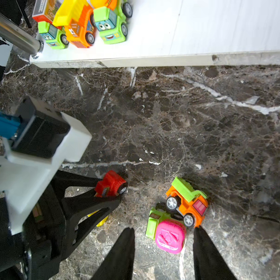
Say how far the tool tip is from the orange truck at (187,204).
A. 7 cm B. 5 cm C. 11 cm

A

The mixer truck at (170,236) within 3 cm of the fingers' ends?
A. Yes B. No

B

